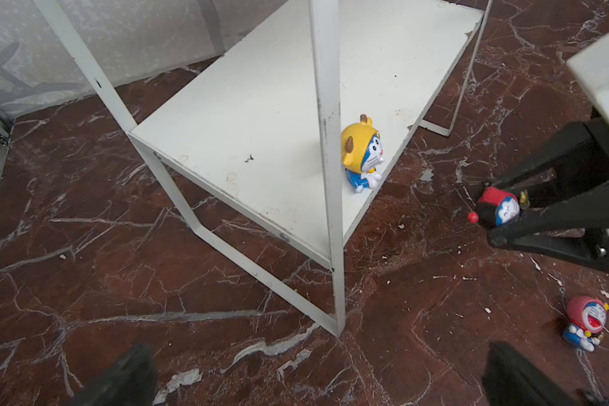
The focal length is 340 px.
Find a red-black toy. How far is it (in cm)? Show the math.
Position in the image: (498, 206)
Edge pixels: (489, 228), (502, 190)
Size in pixels = √((502 - 489)² + (228 - 190)²) = 40 px
Actual size ≈ 2.6 cm
Distance from the camera = focal length · actual size / size in pixels = 340 · 2.6 / 40 = 22.1 cm
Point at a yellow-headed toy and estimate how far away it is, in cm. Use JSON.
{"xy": [363, 152], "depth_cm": 20.1}
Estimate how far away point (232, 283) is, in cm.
37.1
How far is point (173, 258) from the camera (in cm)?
39.3
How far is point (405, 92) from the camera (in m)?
0.283
